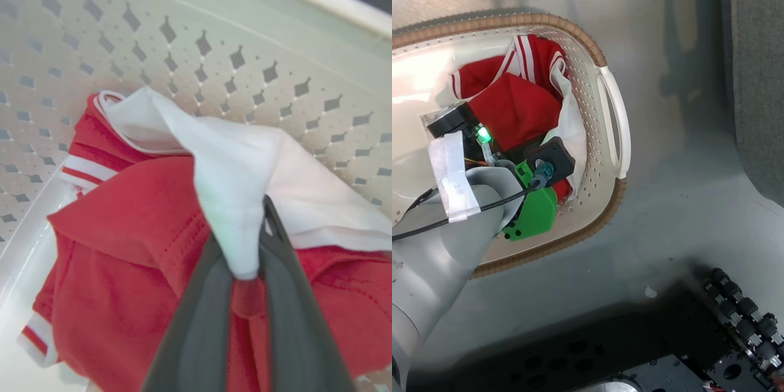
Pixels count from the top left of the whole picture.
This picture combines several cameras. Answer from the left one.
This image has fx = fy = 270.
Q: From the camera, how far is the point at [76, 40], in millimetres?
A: 101 mm.
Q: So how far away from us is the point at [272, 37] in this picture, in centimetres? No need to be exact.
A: Around 8 cm.
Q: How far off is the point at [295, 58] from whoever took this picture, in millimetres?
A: I'd say 79 mm.
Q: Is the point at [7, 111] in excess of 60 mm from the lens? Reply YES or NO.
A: YES
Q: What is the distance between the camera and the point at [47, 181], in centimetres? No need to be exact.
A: Estimated at 16 cm.
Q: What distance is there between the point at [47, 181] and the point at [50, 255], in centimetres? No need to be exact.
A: 5 cm or so.
